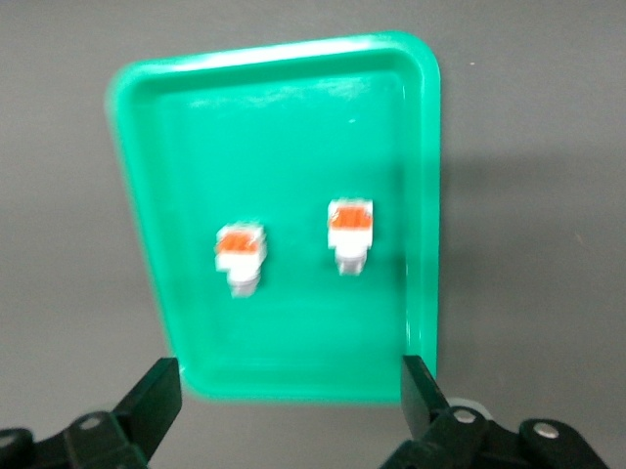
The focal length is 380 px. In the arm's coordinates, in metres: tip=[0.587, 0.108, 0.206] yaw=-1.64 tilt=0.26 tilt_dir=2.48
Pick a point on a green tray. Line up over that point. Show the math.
Green tray: pixel (261, 134)
Where the gripper would land: (333, 248)
Gap right in the image ≈ -0.065 m
Gap up in the image ≈ 0.098 m
Image right, in the arm's axes = (cos(yaw), sin(yaw)) = (cos(-1.64), sin(-1.64)) = (-0.069, -0.998)
Image up, in the arm's axes = (-sin(yaw), cos(yaw)) = (0.998, -0.069)
Move = gap right × image right + gap up × image up = -0.065 × (-0.069, -0.998) + 0.098 × (0.998, -0.069) = (0.102, 0.058) m
Goal = tip + move = (0.587, 0.108) + (0.102, 0.058) = (0.689, 0.166) m
Distance to move = √(0.102² + 0.058²) = 0.117 m
Lined up to begin with (within 0.02 m)? 0.117 ≥ 0.02, so no
